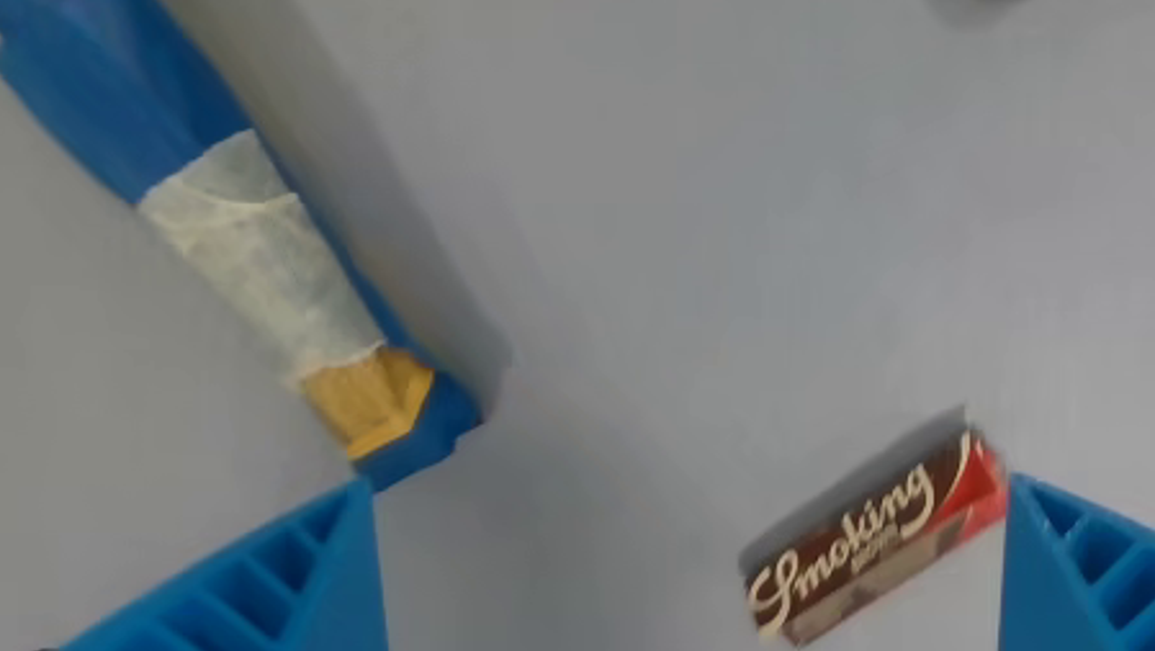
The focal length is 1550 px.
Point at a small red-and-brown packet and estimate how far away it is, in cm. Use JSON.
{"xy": [947, 497], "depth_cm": 40.1}
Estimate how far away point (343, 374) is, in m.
0.376
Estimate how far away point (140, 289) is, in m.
0.394
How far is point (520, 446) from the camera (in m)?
0.414
